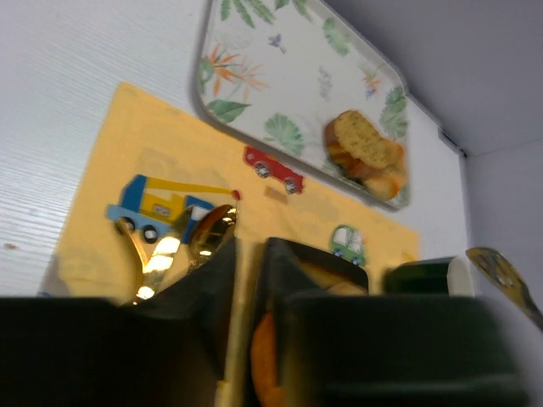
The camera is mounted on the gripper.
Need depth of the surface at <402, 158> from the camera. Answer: ~54.3 centimeters
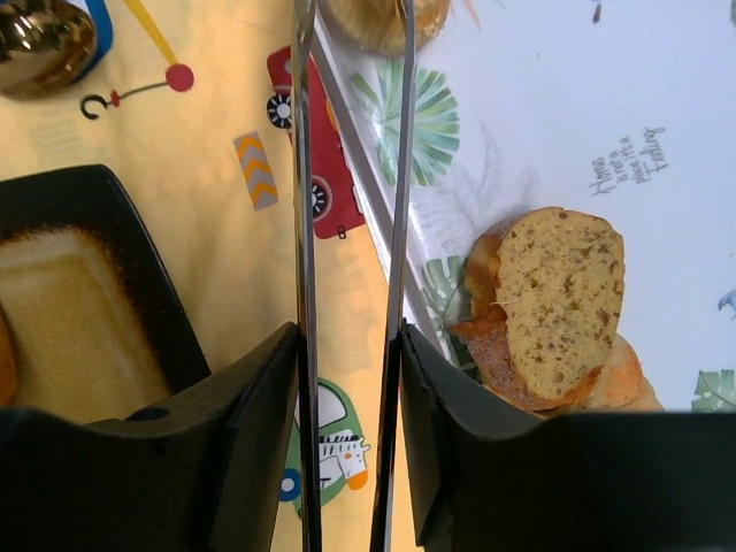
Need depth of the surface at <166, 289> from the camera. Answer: ~21.3 centimeters
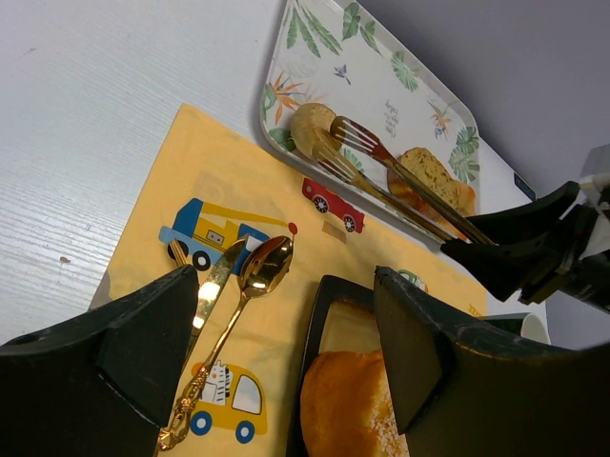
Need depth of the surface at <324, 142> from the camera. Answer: ~40.8 centimeters
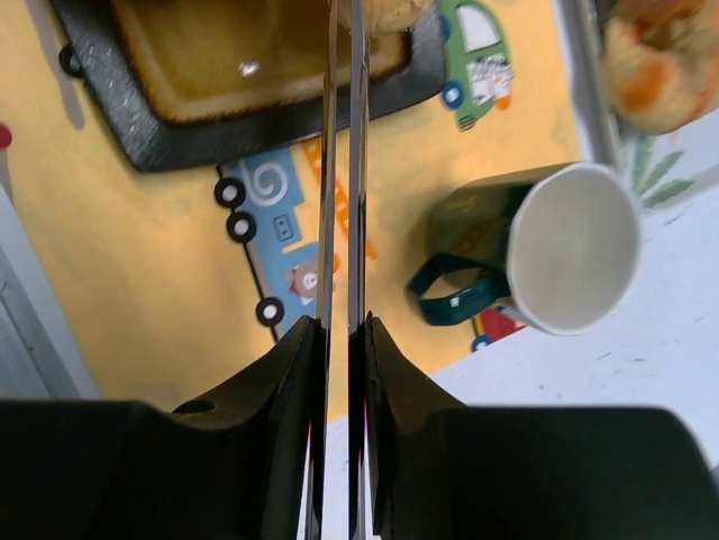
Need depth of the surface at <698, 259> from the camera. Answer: ~40.2 centimeters
